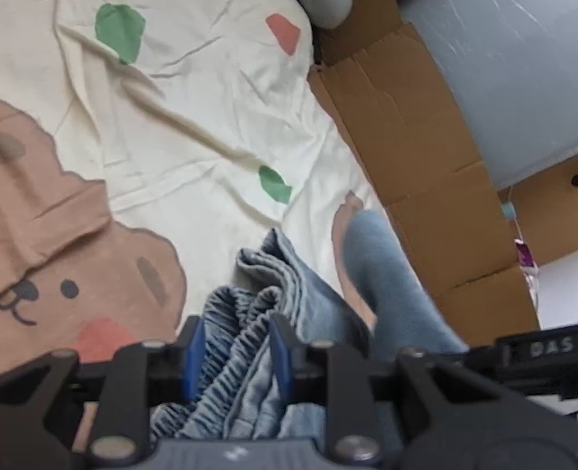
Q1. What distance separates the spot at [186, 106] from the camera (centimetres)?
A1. Depth: 33.6 centimetres.

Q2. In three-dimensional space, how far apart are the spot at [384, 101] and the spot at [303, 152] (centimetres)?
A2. Roughly 39.0 centimetres in a straight line.

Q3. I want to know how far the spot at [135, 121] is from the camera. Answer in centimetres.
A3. 29.0 centimetres from the camera.

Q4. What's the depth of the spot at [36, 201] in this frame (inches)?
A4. Its depth is about 7.8 inches.

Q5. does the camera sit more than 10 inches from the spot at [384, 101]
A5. yes

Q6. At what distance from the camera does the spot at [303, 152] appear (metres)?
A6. Close to 0.488 metres.

